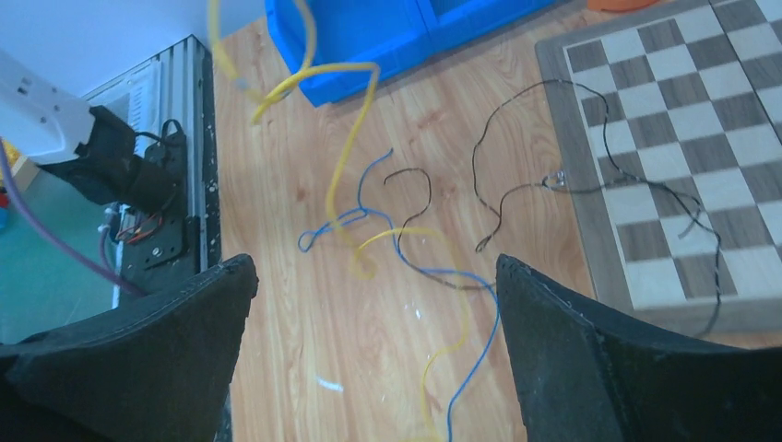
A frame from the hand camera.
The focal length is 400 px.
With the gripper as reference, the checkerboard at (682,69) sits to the right.
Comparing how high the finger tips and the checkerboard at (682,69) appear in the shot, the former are lower.
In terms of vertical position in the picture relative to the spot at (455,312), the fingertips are further up.
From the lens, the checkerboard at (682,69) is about 33.0 cm away.
